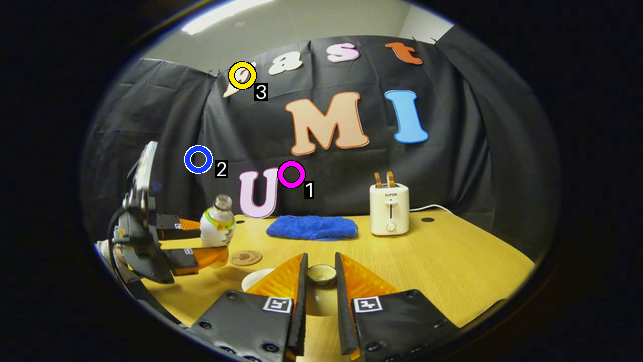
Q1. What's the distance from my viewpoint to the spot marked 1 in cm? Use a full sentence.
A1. In camera coordinates, the spot marked 1 has a depth of 84 centimetres.

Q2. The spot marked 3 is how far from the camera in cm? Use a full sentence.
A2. In camera coordinates, the spot marked 3 has a depth of 88 centimetres.

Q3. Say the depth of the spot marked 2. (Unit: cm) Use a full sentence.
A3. In this image, the depth of the spot marked 2 is roughly 92 centimetres.

